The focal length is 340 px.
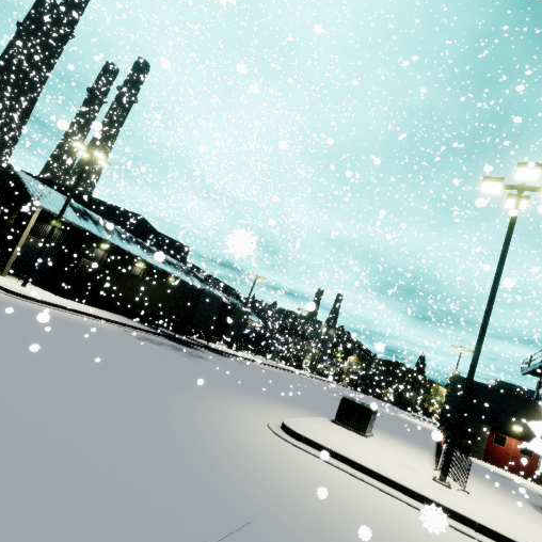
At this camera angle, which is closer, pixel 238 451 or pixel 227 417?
pixel 238 451

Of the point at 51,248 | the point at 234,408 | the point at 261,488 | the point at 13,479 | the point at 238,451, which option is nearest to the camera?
the point at 13,479

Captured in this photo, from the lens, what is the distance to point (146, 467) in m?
4.64

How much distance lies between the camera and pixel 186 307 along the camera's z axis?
26.6m

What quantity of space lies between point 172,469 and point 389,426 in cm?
1931

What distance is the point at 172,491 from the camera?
4.25 m

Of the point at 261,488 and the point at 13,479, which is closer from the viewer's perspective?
the point at 13,479

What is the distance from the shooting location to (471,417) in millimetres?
22947

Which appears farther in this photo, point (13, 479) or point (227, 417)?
point (227, 417)

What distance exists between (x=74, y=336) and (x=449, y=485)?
44.1ft

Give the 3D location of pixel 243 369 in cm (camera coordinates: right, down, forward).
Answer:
(-196, 744, 2498)

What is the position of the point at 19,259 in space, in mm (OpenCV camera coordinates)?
(-21244, -757, 30234)

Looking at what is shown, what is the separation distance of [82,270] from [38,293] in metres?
13.0

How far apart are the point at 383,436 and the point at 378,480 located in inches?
298

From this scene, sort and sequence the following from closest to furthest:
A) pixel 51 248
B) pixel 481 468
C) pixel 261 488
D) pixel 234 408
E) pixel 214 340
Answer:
pixel 261 488, pixel 234 408, pixel 481 468, pixel 51 248, pixel 214 340

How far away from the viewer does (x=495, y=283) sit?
34.8 feet

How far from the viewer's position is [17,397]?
218 inches

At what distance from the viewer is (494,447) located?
71.6 ft

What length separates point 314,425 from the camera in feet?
36.7

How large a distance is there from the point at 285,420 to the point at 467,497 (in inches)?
213

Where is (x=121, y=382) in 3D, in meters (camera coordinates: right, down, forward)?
(-3.82, 2.90, 8.77)

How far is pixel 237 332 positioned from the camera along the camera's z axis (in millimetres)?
31495

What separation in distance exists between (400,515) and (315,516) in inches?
101
